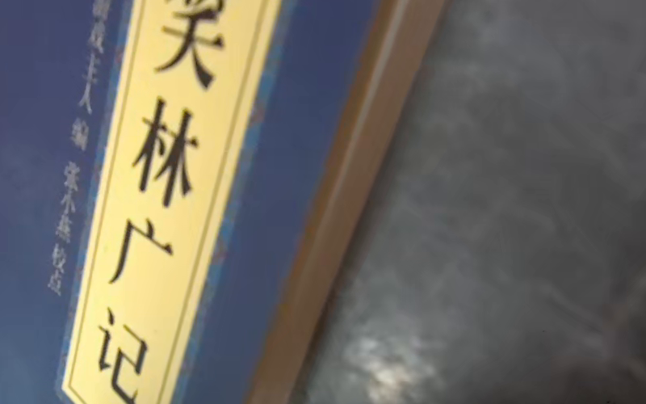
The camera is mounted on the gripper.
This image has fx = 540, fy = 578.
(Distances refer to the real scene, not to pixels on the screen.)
distance from point <341, 298> to point <590, 7> is roughly 4.3 centimetres
The z-distance from the camera to point <380, 286> is 8.5 centimetres.
Relative to the camera, point <590, 7> sits at a depth of 7.4 centimetres.
The scene depth at point <444, 378> is 8.1 centimetres.
Looking through the camera, point <504, 331> is about 7.7 centimetres away.
The Euclidean distance from point <380, 286> to point <298, 58> measures 3.2 centimetres.
The scene depth at point <298, 58> is 7.4 centimetres.
